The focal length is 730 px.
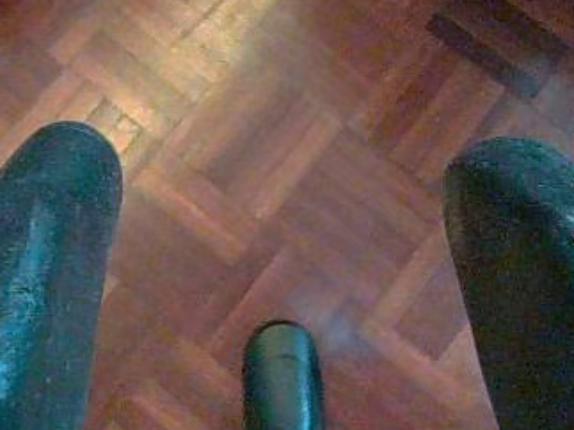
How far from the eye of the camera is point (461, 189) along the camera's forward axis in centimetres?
10.1

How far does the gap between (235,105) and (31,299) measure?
25.31 inches

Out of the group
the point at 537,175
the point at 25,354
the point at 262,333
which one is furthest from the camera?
the point at 262,333

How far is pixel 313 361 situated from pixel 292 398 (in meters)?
0.043

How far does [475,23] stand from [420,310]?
0.952 feet

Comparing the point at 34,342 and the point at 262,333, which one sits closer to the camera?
the point at 34,342

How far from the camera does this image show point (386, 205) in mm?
696

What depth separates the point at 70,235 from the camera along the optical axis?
74mm

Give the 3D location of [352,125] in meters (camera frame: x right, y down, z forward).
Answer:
(0.062, -0.088, 0.701)

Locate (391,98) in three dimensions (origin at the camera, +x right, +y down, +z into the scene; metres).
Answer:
(0.101, -0.115, 0.706)

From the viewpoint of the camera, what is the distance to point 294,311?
681mm

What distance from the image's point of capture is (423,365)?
0.686 metres

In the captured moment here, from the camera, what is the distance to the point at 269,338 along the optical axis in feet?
2.170

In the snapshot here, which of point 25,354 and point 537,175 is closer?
point 25,354

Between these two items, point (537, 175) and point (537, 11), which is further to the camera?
point (537, 11)

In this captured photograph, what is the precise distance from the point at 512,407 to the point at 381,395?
0.611 meters

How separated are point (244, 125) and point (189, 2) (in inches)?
5.51

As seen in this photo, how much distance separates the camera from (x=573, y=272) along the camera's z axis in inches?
2.87

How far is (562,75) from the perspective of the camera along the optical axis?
0.725m

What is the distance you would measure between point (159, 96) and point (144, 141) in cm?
4.7

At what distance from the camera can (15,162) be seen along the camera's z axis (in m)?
0.087

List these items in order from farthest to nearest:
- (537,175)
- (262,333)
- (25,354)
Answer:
(262,333), (537,175), (25,354)

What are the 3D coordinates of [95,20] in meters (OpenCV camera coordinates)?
(-0.196, -0.197, 0.697)
